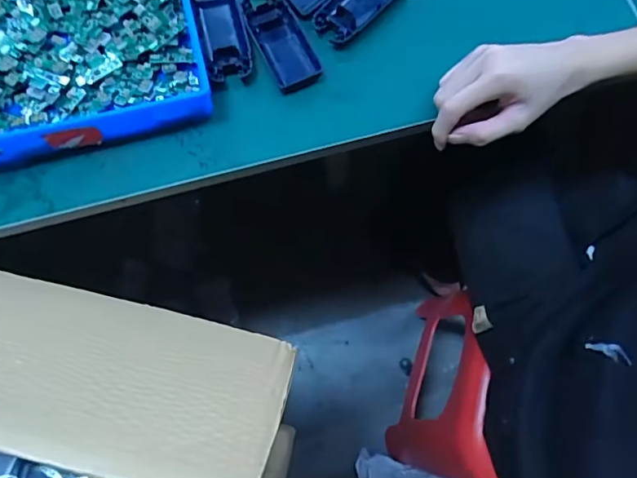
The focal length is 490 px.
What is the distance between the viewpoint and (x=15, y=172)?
1.403ft

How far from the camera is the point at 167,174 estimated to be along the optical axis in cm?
43.2

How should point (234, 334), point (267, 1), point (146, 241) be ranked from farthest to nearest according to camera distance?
point (146, 241) > point (267, 1) > point (234, 334)

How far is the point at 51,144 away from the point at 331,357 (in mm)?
836

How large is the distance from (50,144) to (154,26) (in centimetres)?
13.8

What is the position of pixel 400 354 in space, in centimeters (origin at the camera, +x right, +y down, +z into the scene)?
(18.7, 26.4, 111.6)

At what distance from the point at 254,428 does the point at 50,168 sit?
0.972ft

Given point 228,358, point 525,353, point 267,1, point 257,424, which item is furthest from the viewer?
point 525,353

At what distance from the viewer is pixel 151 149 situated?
1.435 ft

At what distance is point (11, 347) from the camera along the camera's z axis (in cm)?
32.6

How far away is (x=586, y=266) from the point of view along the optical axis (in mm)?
545

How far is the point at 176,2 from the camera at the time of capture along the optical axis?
44.5 cm

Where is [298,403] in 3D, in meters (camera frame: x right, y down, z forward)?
(-0.044, 0.373, 1.112)

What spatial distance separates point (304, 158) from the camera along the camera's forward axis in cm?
44.0

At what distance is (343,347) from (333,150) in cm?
76.5

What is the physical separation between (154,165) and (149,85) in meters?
0.069

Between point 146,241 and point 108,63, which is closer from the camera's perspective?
point 108,63

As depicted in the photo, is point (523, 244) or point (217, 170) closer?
point (217, 170)

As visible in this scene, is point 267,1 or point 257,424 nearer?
point 257,424

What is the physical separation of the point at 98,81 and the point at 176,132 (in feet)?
0.259

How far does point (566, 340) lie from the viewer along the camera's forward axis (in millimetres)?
468

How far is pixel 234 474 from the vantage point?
0.844ft

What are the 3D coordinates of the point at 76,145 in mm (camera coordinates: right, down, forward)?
(-210, -81, 423)
